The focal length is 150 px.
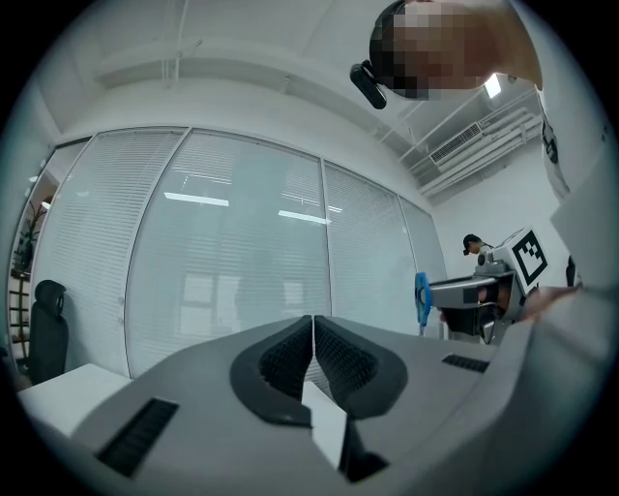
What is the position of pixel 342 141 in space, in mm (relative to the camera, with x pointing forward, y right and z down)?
(1358, 341, -1116)

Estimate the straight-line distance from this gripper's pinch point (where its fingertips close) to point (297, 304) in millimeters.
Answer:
649

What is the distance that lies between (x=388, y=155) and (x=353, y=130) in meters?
0.665

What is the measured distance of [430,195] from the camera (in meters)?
1.977

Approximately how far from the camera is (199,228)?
23.52 inches

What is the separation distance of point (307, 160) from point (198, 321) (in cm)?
121.3

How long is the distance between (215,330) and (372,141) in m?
2.569

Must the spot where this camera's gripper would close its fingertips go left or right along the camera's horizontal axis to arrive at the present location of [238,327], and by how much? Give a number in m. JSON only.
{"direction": "left", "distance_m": 0.329}

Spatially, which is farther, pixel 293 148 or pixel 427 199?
pixel 427 199

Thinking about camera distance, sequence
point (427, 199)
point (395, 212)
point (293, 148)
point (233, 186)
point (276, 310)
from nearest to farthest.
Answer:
point (276, 310) < point (233, 186) < point (293, 148) < point (395, 212) < point (427, 199)

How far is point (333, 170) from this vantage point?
113.1 centimetres

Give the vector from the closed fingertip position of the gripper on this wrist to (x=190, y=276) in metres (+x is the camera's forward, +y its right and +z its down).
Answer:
(0.416, -0.537, 0.081)

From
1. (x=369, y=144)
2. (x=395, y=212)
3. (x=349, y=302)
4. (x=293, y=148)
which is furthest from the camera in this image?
(x=369, y=144)

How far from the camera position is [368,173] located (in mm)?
1375

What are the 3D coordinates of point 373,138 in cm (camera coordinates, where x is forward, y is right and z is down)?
(182.7, 95.4, -164.1)

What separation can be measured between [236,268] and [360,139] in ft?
6.589

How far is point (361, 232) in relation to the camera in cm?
105.2

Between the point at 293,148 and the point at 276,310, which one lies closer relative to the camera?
the point at 276,310

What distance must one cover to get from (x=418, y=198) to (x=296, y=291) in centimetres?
227.4

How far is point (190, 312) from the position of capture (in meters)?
0.484

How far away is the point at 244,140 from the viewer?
0.842m

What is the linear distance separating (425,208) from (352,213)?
169.2 centimetres

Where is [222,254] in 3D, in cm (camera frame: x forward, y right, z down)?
(61.9, -40.9, 3.9)

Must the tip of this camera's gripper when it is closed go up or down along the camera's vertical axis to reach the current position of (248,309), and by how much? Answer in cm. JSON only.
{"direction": "down", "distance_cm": 23.5}

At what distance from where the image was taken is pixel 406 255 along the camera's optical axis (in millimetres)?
1261

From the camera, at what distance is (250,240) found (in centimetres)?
69.5
